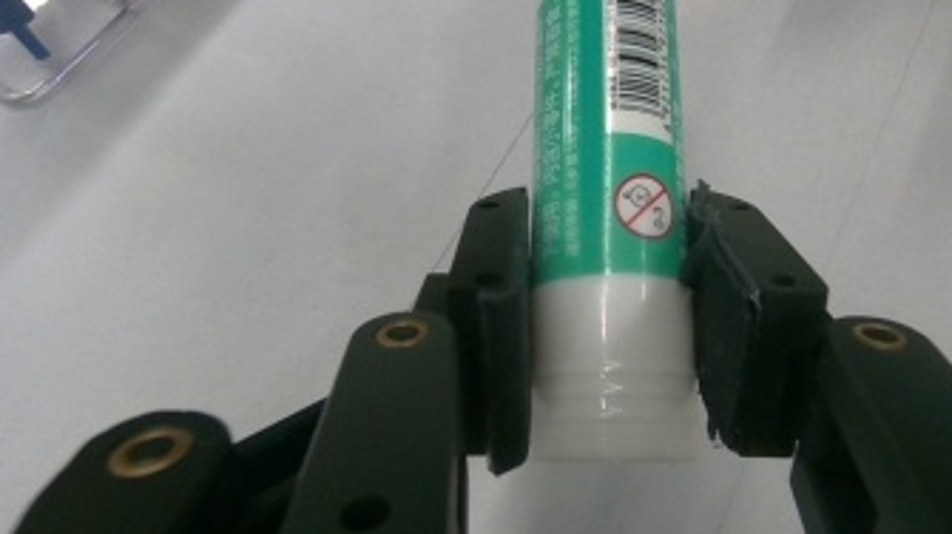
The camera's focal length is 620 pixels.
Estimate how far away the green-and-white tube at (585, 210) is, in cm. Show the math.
Real size: about 2.1 cm
Opposite edges: (532, 210), (683, 210)
Size in pixels = 683 - 532 = 151 px
Distance = focal length * real size / size in pixels = 620 * 2.1 / 151 = 8.6 cm
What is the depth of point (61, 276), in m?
0.157
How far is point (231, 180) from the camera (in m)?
0.167
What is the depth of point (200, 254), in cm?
16.0
